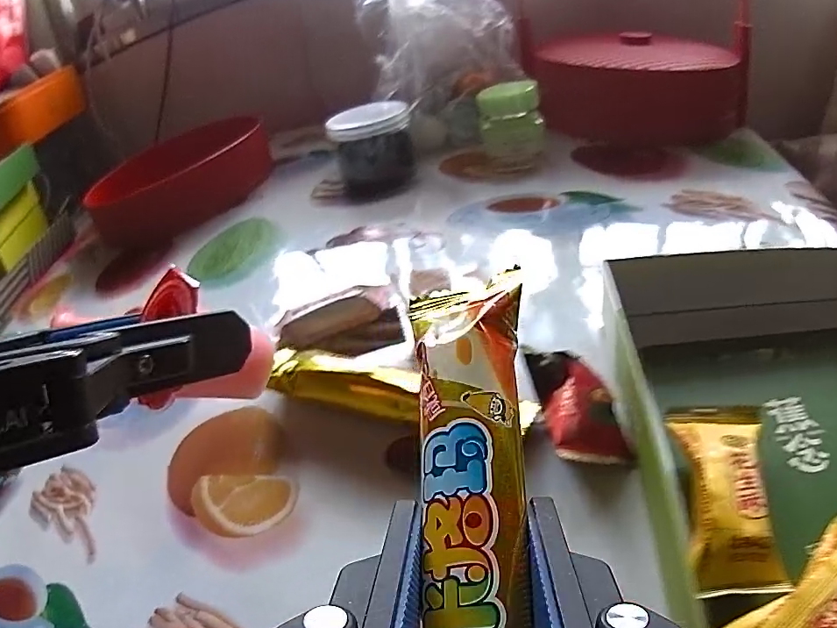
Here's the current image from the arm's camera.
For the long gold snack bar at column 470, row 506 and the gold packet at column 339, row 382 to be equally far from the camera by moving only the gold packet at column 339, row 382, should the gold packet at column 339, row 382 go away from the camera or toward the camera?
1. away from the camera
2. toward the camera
2
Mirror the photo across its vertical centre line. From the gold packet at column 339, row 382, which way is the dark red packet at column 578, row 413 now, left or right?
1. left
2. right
1
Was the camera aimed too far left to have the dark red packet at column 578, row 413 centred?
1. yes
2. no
1
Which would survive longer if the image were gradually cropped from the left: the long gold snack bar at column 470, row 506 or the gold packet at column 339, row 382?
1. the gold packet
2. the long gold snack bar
2
